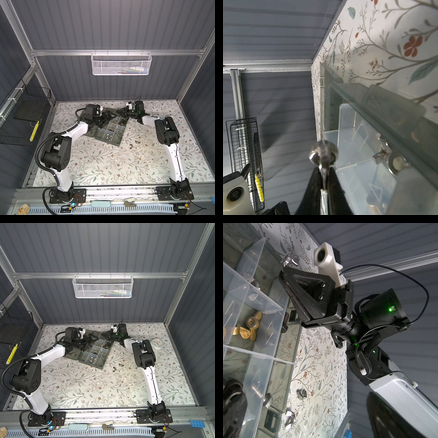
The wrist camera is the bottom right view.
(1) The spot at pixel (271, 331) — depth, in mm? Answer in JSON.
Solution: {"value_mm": 178}
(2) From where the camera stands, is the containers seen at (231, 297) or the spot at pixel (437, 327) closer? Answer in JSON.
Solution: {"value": "containers seen at (231, 297)"}
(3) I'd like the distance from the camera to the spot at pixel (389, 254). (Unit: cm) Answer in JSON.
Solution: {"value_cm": 58.6}
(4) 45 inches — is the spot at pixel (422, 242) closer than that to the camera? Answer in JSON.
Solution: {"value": true}
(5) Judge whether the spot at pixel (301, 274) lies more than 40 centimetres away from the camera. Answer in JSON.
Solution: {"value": false}
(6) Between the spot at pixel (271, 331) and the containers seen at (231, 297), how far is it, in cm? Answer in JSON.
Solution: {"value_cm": 7.0}
